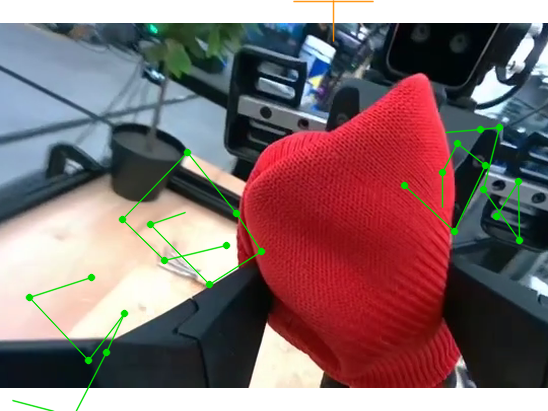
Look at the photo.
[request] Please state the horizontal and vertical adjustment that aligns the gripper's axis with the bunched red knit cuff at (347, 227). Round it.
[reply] It needs 0.00 m to the left and 0.02 m up.
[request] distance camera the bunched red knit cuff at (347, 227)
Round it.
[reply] Looks like 0.08 m.
